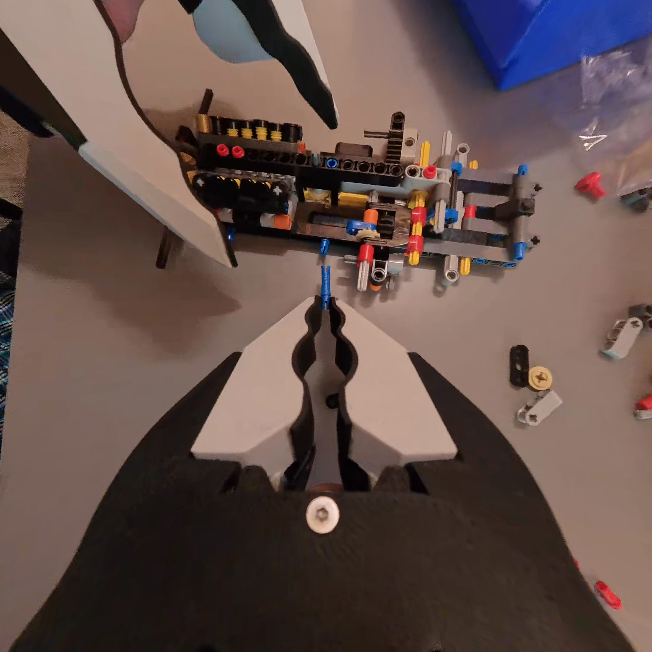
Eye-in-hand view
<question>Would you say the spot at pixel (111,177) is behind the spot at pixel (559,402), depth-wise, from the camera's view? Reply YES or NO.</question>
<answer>NO</answer>
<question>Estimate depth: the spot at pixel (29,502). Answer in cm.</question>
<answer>15.4 cm</answer>
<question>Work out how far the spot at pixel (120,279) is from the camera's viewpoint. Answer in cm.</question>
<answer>16.9 cm</answer>
